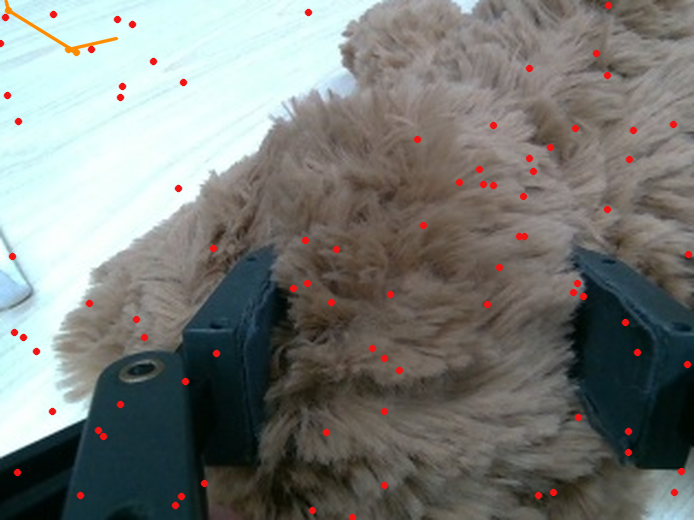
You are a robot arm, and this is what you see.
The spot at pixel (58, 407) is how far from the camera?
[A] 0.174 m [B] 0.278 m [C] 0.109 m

A

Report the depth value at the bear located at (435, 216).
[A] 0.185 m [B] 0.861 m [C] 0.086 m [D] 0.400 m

C

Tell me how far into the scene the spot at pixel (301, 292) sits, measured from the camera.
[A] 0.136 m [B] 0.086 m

B

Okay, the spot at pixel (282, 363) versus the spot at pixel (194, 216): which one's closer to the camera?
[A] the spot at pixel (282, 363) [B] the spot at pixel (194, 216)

A

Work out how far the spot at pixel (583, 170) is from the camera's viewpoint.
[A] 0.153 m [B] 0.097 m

B

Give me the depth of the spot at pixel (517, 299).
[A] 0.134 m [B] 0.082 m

B

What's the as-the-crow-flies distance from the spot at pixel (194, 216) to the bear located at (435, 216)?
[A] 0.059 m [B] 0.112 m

A

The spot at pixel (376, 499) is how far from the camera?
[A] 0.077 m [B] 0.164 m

A

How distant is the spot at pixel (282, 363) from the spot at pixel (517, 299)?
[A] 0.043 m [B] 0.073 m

A

